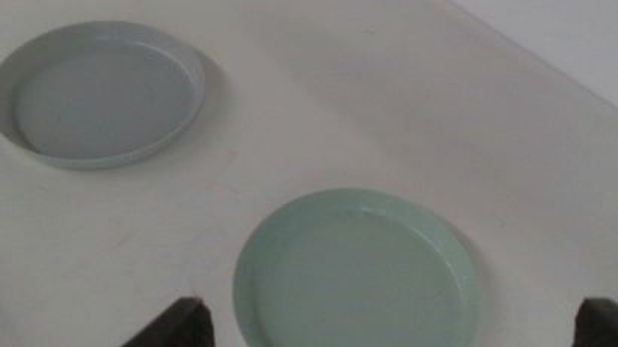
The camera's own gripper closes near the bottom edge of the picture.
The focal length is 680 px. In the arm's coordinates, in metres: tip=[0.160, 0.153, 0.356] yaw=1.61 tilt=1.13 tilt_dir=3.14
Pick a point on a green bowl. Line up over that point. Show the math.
Green bowl: at (356, 287)
Where the gripper would land: below the picture
Gap right in the picture ≈ 0.017 m
Gap up in the picture ≈ 0.240 m
Picture right, in the arm's axes = (cos(yaw), sin(yaw)) = (cos(1.61), sin(1.61)) = (-0.039, 0.999)
Picture up, in the arm's axes = (-sin(yaw), cos(yaw)) = (-0.999, -0.039)
Move = gap right · picture right + gap up · picture up = 0.017 · (-0.039, 0.999) + 0.240 · (-0.999, -0.039) = (-0.240, 0.008) m
New position = tip + move = (0.160, 0.153) + (-0.240, 0.008) = (-0.080, 0.161) m
Distance to move = √((-0.240)² + 0.008²) = 0.240 m
Already lined up (within 0.02 m)? 0.240 ≥ 0.02, so no
